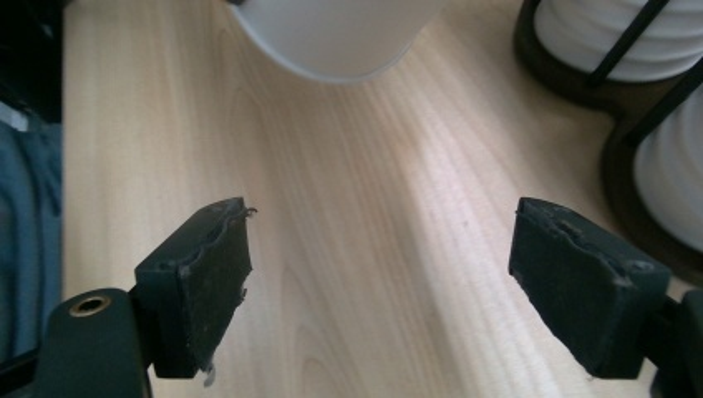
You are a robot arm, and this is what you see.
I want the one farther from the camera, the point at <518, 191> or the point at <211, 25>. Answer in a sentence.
The point at <211, 25> lies farther out.

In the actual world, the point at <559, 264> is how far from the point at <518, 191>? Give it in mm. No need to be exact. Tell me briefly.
Around 116mm, point to point.

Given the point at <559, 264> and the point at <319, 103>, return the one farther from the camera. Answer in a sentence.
My answer is the point at <319, 103>.

